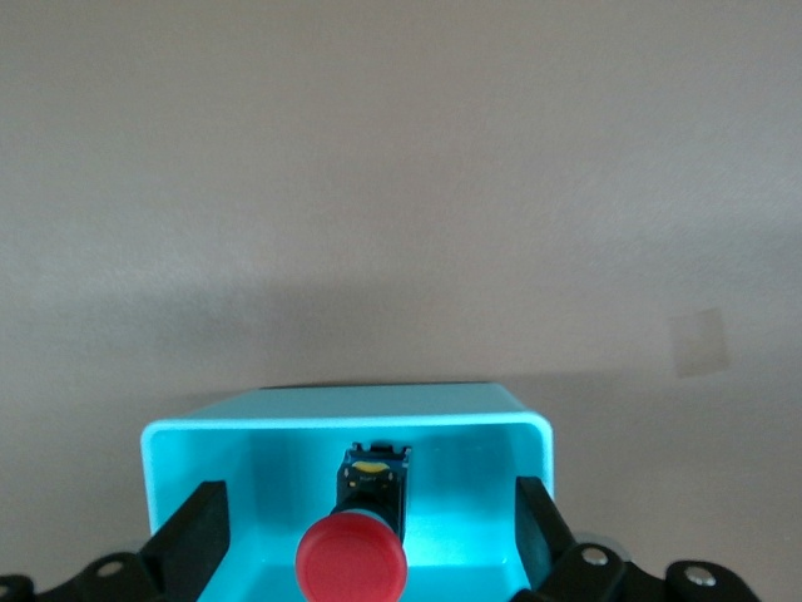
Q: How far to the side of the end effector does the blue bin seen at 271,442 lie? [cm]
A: left: 5.6 centimetres
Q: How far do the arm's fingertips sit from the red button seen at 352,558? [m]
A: 0.023 metres
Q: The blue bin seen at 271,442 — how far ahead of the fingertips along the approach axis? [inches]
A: 3.0 inches
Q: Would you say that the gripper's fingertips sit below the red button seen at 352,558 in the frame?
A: no
